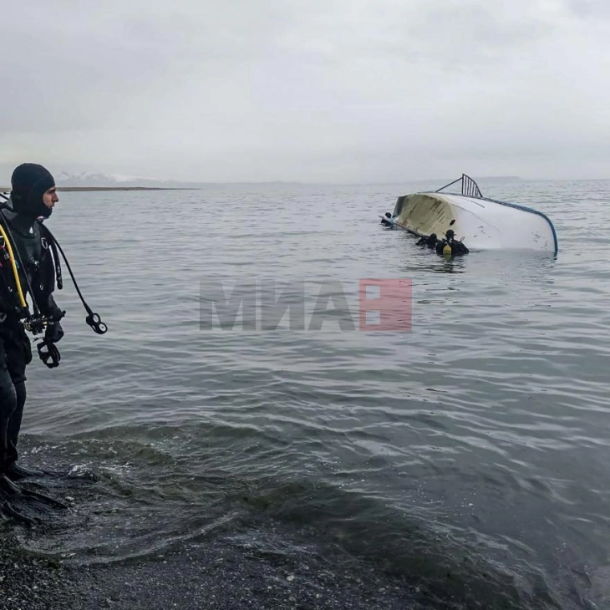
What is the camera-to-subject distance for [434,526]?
4586mm

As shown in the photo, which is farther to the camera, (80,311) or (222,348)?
(80,311)

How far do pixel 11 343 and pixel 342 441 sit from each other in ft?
10.0

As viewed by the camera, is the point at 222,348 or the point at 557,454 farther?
the point at 222,348

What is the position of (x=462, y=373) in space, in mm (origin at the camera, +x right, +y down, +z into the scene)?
(1992, 872, 8055)

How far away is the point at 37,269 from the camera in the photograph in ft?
16.3

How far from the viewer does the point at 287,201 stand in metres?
75.2

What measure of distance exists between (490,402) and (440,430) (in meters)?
1.04

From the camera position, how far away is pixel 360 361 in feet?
28.8

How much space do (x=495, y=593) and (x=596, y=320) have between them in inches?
317

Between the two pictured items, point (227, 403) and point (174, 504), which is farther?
point (227, 403)

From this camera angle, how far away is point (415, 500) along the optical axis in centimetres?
499

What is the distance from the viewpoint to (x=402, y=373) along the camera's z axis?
8.20 meters

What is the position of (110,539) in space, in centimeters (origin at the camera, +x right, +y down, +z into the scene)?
(-128, 155, 420)

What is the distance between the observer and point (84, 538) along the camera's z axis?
13.8 feet

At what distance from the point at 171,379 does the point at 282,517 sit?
3.85 m

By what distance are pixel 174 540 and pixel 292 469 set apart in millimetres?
1505

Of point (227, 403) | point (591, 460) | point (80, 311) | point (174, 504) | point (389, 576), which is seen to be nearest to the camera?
point (389, 576)

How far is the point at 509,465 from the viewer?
18.2 ft

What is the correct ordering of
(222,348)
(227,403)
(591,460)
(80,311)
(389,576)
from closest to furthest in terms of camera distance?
(389,576) < (591,460) < (227,403) < (222,348) < (80,311)

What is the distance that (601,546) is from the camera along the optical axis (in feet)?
14.3

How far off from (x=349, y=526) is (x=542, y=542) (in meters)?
1.33

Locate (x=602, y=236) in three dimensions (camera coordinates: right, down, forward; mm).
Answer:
(11426, -2652, 24500)
